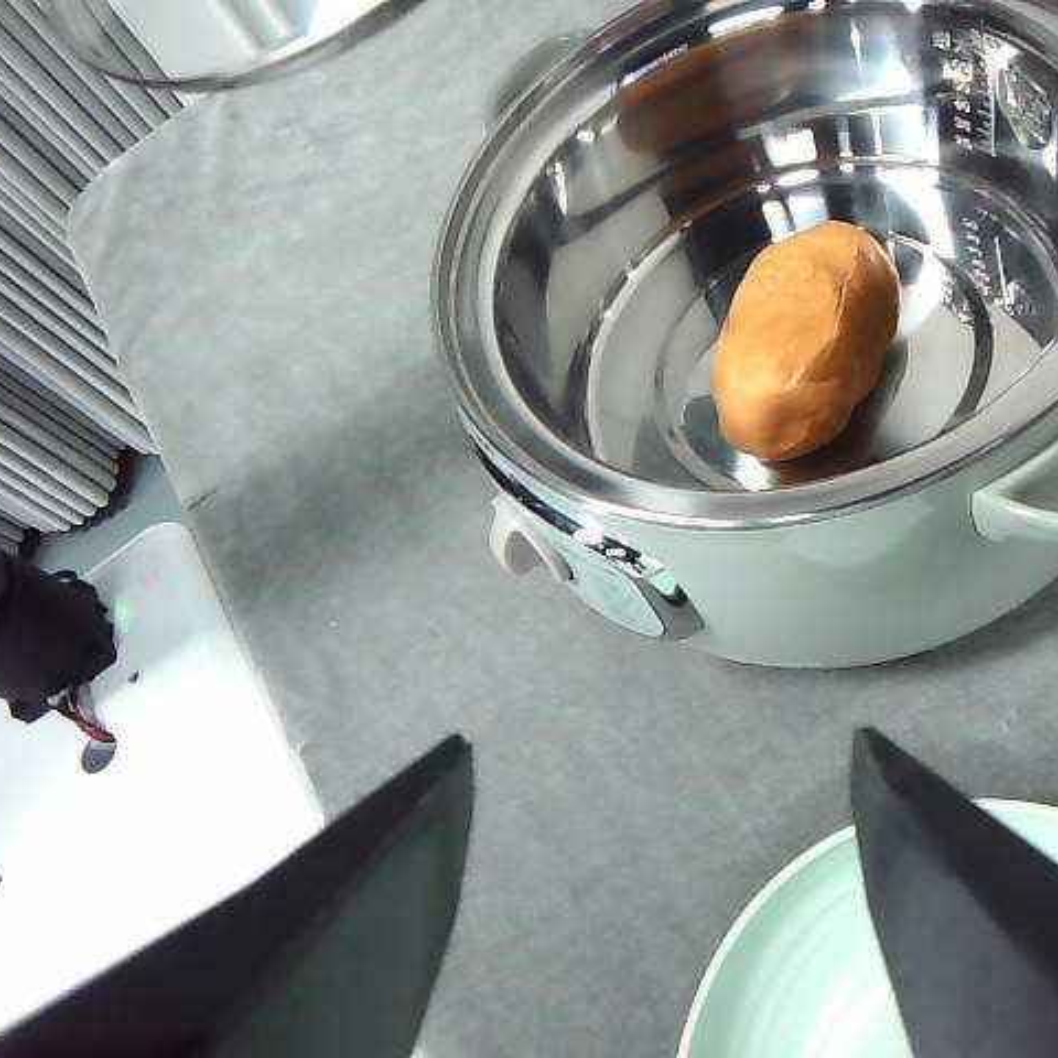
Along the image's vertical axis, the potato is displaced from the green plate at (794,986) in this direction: up.
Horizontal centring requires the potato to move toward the left.
